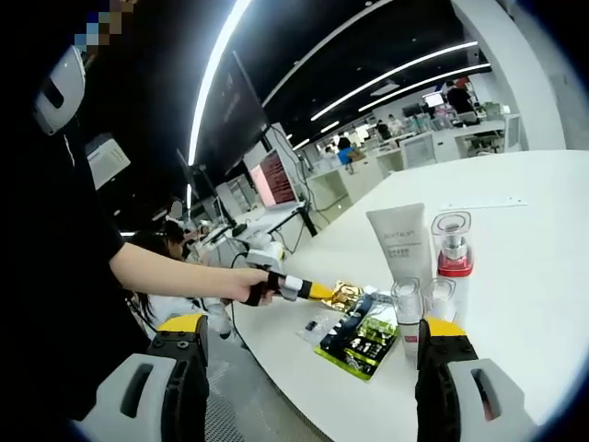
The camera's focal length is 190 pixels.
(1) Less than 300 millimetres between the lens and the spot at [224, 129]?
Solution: No.
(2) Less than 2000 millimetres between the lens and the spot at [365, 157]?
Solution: No.
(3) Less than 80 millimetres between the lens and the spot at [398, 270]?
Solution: No.
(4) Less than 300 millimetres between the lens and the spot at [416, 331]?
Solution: Yes.
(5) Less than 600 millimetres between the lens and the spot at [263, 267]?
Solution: Yes.
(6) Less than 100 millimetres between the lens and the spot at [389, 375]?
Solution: No.
